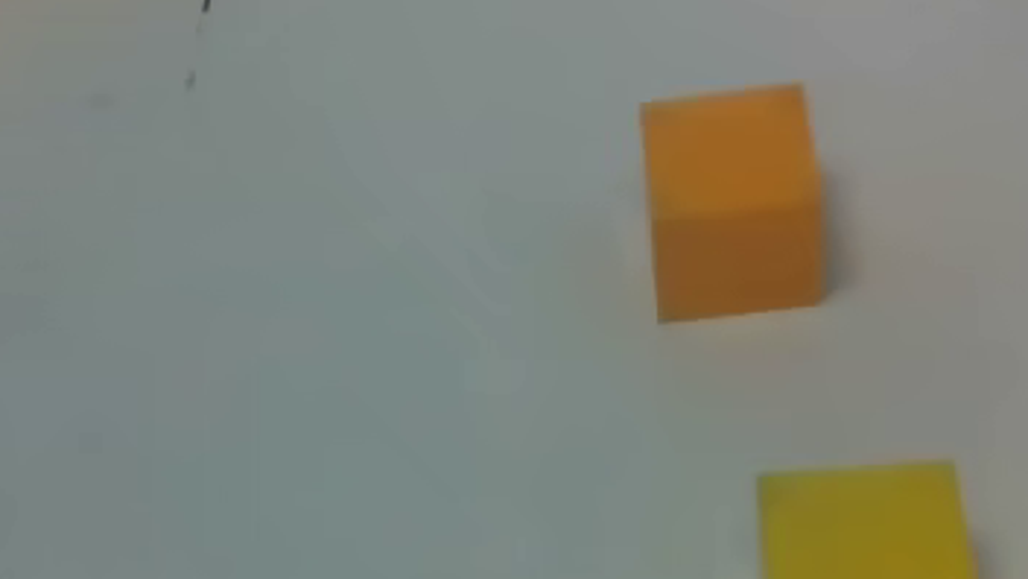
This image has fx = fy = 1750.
If y grows downward from the top of the photo, does the orange block at (737, 191) have a smaller y than the yellow cube at (871, 574)? Yes
Where should a robot be, right or left of the orange block at (737, 191), to push it away from the side edge of the picture it's nearest? Right
Scrolling through this picture from its lower end, which of the orange block at (737, 191) or the yellow cube at (871, 574) do you come across first? The yellow cube
